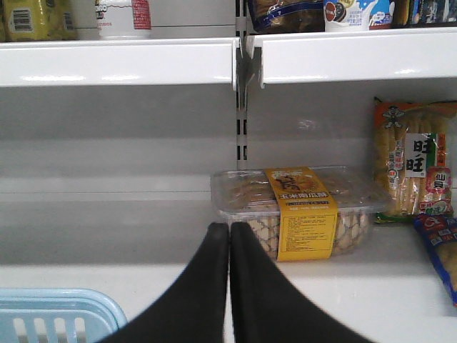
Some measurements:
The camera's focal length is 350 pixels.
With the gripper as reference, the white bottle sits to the left.
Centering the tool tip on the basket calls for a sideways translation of 162 millimeters to the left.
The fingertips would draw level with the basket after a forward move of 134 millimeters.
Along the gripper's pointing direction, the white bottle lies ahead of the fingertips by 260 millimeters.
